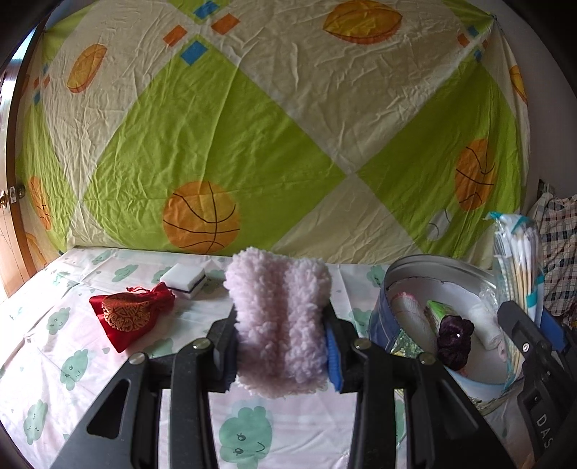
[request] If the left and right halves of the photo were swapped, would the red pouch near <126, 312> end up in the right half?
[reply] yes
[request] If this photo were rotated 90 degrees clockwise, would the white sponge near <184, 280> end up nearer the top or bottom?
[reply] top
